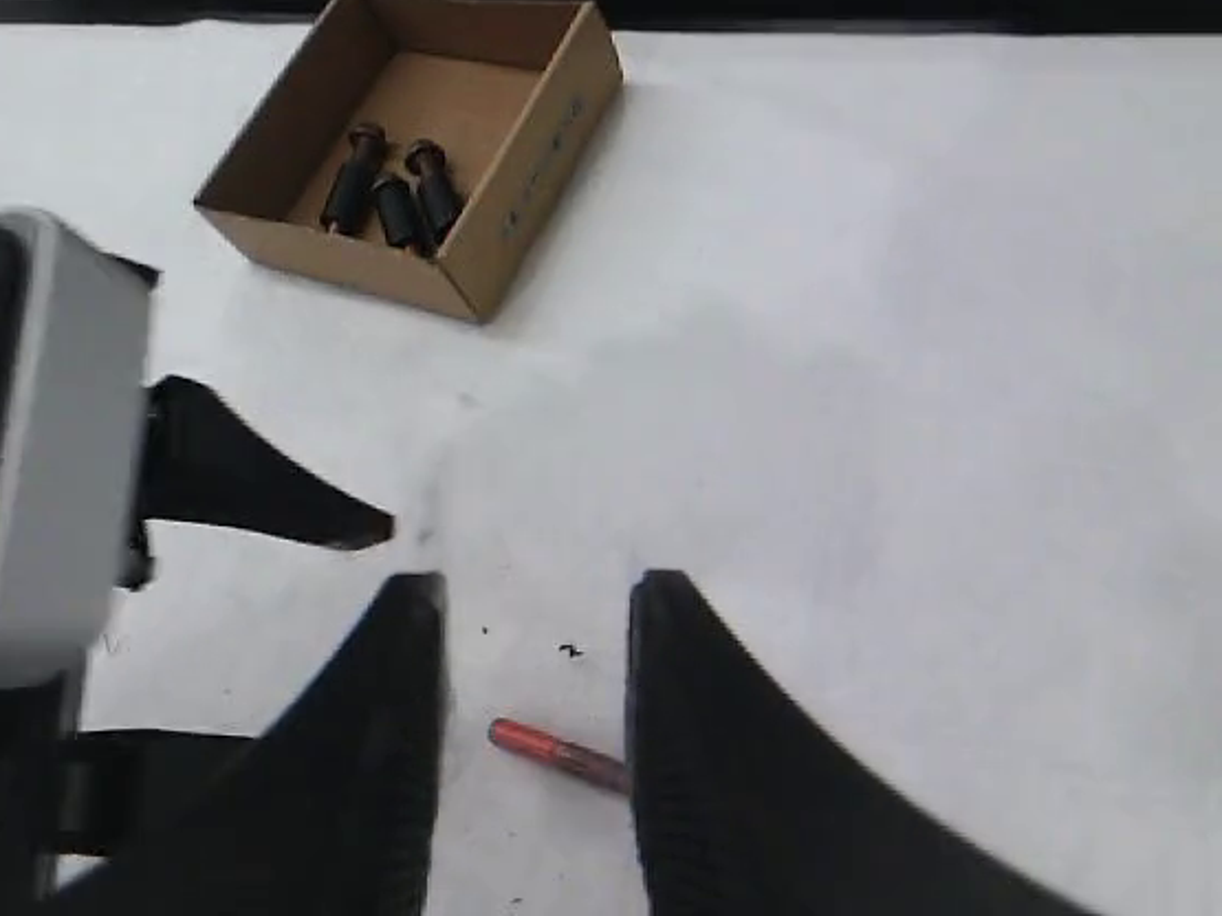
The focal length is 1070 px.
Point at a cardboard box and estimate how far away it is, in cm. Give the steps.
Position in the image: (540, 157)
Endpoints: (329, 282), (492, 0)
Apparent size = sqrt((492 - 329)^2 + (282 - 0)^2) = 326 px
Physical size ≈ 15.9 cm
Depth = focal length * physical size / apparent size = 1070 * 15.9 / 326 = 52.2 cm
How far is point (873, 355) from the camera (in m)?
0.412
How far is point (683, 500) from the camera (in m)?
0.407
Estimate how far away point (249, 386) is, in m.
0.509
